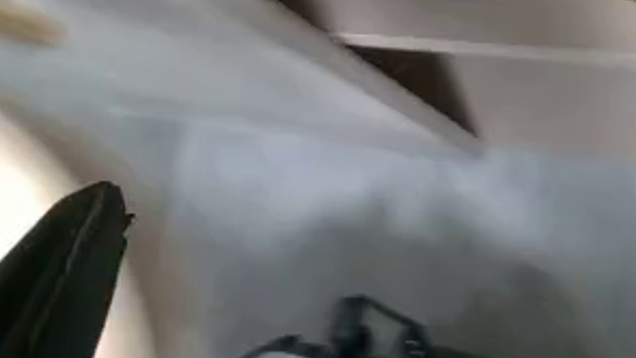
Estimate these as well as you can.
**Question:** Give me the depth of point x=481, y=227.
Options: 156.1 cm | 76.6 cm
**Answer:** 76.6 cm

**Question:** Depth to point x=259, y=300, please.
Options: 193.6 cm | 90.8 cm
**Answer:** 90.8 cm

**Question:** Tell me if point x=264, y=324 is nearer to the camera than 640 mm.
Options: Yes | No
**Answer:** No

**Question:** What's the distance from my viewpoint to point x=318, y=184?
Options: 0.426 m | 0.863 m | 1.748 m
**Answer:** 0.863 m

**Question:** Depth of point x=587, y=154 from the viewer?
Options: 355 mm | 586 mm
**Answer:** 586 mm

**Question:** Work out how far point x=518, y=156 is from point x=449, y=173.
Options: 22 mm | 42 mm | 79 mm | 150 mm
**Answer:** 79 mm

